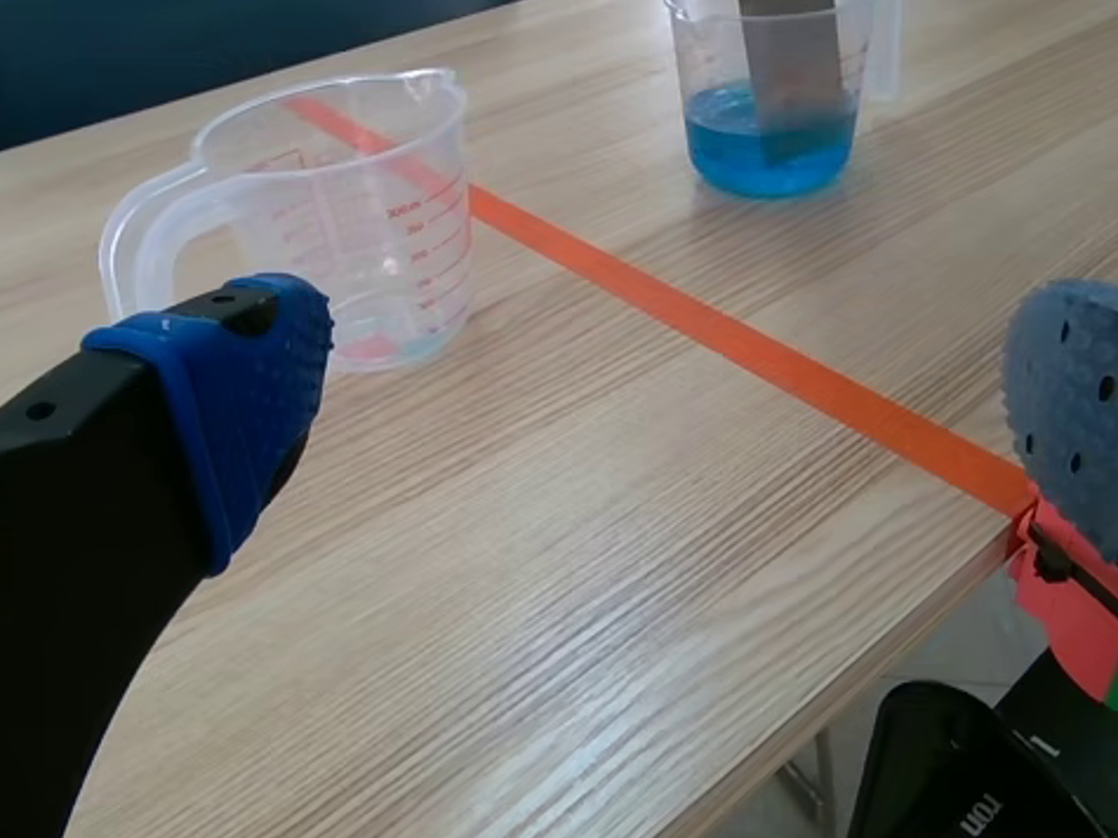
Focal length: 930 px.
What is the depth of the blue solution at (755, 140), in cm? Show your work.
True span ≈ 7.4 cm
Opposite edges: (688, 131), (848, 154)
Span in pixels = √((848 - 688)² + (154 - 131)²) = 162 px
Depth = focal length × true span / span in pixels = 930 × 7.4 / 162 = 42.5 cm
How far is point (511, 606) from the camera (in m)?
0.24
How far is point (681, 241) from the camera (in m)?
0.40
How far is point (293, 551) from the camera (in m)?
0.27
